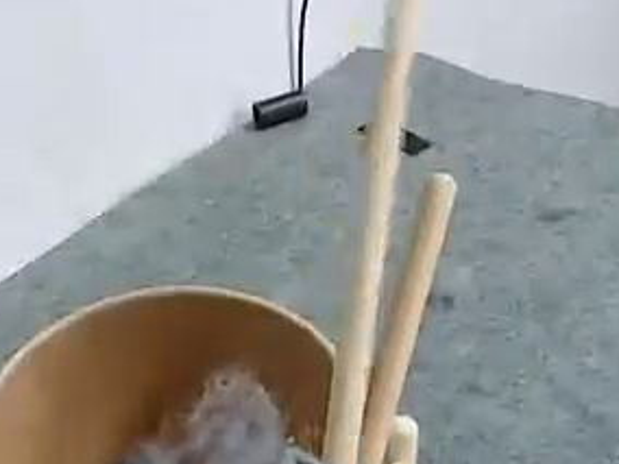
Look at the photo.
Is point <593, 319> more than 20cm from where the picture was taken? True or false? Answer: True
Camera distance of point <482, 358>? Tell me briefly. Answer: 45.1cm, roughly.
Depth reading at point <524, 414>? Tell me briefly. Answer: Maybe 41.8cm.
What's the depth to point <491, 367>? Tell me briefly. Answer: 44.5cm.
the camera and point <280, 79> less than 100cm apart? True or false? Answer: True
